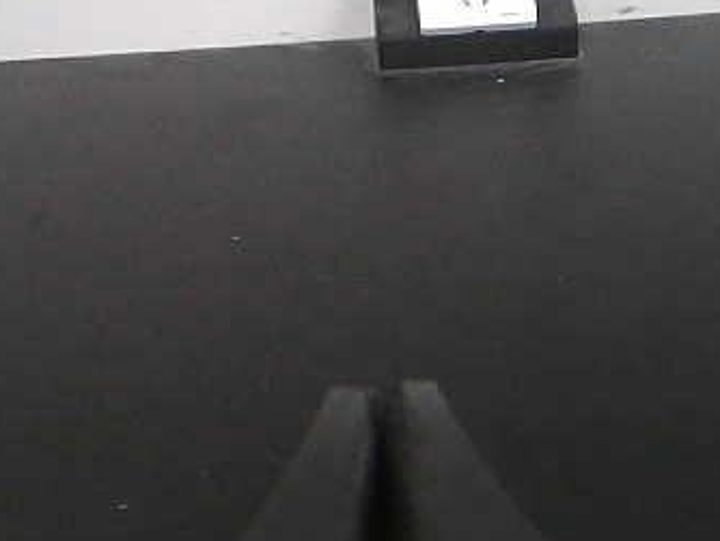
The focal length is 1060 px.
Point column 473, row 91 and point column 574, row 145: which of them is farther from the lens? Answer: point column 473, row 91
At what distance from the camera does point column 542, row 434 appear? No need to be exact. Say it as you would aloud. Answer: thirty-nine centimetres
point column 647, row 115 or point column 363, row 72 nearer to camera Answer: point column 647, row 115
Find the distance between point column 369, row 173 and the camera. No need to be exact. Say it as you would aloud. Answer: sixty-one centimetres
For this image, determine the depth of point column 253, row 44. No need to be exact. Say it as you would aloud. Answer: eighty-six centimetres
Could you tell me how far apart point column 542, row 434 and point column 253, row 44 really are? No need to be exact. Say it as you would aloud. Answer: fifty-five centimetres
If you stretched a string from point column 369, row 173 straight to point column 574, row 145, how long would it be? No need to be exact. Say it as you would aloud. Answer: twelve centimetres
